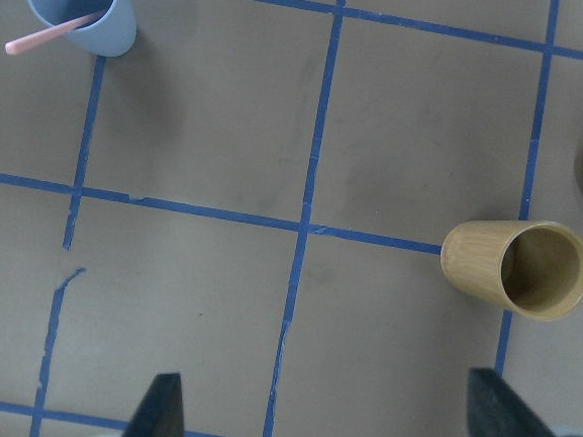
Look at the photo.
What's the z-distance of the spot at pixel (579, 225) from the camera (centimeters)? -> 51.8 centimetres
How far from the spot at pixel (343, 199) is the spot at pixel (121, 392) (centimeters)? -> 31.6 centimetres
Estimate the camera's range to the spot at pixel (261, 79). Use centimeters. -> 50.3 centimetres
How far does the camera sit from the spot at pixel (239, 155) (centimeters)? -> 50.4 centimetres
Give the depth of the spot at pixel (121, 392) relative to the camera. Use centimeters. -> 50.3 centimetres
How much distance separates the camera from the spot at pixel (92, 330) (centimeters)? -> 50.2 centimetres
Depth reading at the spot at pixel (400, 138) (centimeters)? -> 50.9 centimetres
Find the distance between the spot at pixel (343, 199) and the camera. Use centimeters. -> 50.8 centimetres
